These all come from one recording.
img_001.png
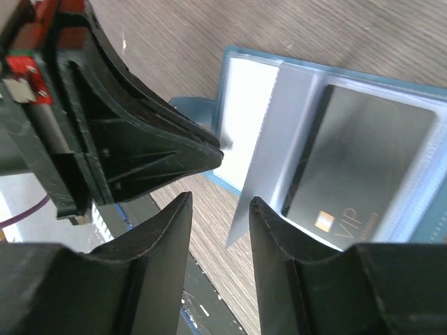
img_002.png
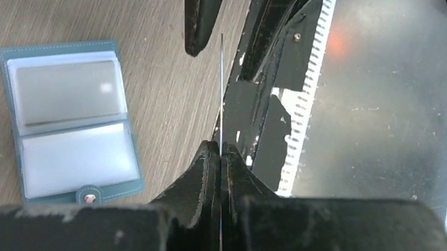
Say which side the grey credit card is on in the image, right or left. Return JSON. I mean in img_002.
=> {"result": "left"}
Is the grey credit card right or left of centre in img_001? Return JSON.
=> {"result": "right"}
